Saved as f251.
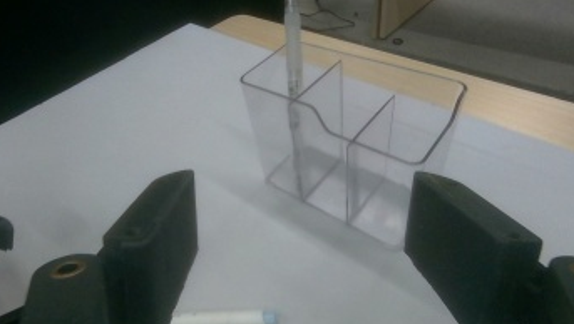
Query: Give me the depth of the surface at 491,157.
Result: Approximately 307 millimeters
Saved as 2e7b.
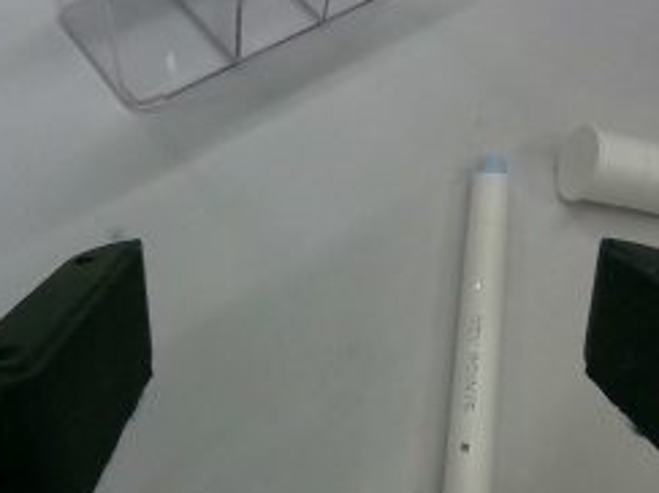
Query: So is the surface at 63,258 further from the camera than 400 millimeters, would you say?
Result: No
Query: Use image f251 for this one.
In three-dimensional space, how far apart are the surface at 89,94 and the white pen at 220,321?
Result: Approximately 362 millimeters
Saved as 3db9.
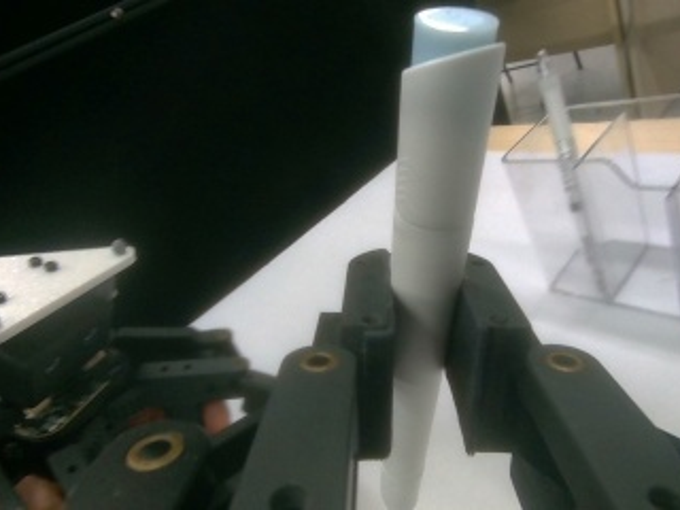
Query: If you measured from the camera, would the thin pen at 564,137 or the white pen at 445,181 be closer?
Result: The white pen
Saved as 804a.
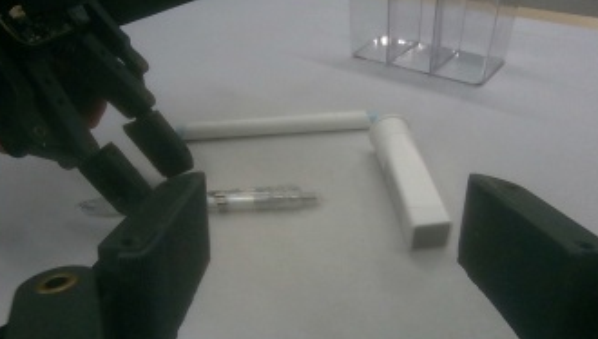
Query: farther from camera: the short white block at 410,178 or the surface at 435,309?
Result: The short white block at 410,178
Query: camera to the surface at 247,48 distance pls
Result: Approximately 427 millimeters
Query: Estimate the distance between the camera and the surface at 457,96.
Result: Approximately 308 millimeters
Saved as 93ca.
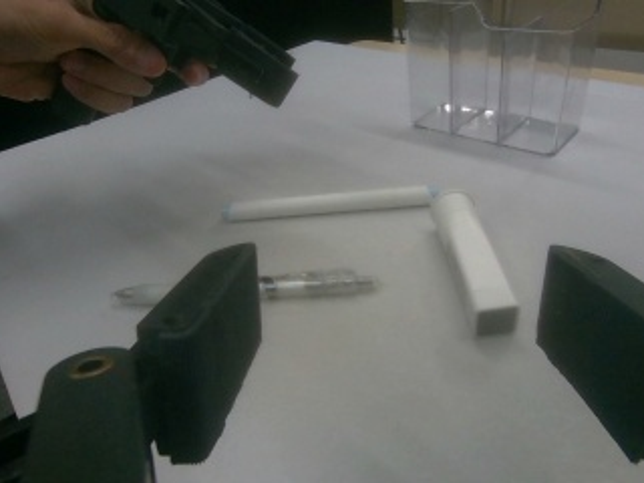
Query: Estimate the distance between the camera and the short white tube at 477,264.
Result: Approximately 202 millimeters
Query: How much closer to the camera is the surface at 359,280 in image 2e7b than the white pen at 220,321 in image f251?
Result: 35 millimeters
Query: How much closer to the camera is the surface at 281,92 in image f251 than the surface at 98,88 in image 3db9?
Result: 761 millimeters
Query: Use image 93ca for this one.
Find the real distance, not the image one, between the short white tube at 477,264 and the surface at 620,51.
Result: Approximately 1682 millimeters
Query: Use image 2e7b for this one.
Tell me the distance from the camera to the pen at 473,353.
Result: Approximately 169 millimeters
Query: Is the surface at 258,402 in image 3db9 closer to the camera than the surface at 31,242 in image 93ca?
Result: Yes
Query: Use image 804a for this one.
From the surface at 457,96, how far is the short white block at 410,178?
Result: Approximately 135 millimeters
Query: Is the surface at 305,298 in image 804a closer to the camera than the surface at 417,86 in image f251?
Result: Yes
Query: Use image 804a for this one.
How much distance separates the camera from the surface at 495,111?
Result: Approximately 286 millimeters
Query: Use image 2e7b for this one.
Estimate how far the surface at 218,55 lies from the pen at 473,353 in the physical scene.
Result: Approximately 131 millimeters
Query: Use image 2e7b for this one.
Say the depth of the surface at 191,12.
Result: Approximately 179 millimeters
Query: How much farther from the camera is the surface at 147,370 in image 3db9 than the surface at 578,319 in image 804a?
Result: 147 millimeters
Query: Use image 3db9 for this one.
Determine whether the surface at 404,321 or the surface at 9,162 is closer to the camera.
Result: The surface at 404,321
